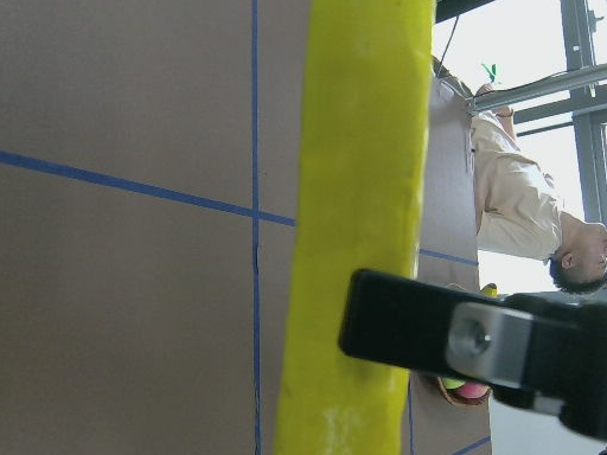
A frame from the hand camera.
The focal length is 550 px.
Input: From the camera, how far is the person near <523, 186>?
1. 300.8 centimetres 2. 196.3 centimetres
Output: 2.
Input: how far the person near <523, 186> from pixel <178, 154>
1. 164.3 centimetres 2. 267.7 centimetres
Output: 1.
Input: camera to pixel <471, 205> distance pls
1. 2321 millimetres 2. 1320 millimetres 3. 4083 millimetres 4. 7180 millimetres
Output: 2.
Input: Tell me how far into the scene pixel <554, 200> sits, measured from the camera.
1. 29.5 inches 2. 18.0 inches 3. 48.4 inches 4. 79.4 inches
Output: 4.
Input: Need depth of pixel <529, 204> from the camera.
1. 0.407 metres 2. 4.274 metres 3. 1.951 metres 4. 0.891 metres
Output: 3.
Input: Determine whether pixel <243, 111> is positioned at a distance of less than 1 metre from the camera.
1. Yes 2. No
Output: 1.
